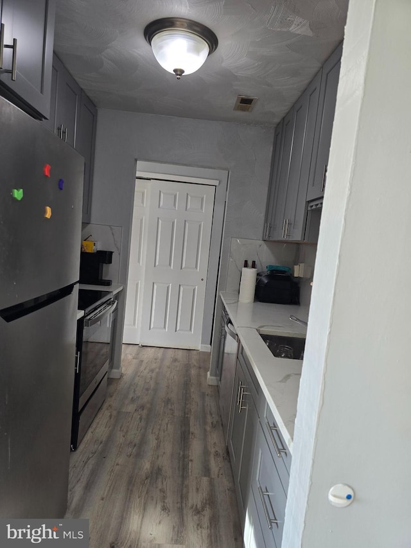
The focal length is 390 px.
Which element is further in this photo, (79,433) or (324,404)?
(79,433)

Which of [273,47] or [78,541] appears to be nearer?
[78,541]

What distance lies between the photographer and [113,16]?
6.23ft

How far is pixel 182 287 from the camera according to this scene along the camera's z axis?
4.67 m

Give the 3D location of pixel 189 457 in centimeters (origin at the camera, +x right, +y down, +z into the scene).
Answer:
(-10, 115, 245)

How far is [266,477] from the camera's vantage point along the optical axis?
1.38 metres

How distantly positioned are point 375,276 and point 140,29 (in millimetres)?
1903

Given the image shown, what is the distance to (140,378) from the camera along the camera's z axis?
12.2 ft

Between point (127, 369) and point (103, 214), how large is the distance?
1.56m

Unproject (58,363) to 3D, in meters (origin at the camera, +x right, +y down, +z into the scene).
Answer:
(-0.59, 0.36, 1.55)

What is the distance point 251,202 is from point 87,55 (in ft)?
5.97

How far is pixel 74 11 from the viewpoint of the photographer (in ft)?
6.16

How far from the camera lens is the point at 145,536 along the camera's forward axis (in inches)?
69.8

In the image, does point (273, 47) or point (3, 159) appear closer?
point (3, 159)

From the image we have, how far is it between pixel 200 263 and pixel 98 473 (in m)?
2.79

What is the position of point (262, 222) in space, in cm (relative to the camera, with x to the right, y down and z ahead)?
(54, -48, 364)

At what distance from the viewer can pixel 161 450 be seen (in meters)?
2.49

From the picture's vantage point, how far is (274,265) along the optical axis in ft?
11.8

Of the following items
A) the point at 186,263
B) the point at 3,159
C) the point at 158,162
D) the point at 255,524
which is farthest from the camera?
the point at 186,263

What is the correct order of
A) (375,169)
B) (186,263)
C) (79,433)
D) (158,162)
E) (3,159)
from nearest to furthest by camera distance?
(375,169), (3,159), (79,433), (158,162), (186,263)

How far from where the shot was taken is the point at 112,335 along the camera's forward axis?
355 centimetres

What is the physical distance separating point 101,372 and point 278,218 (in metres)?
1.82

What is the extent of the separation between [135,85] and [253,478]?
102 inches
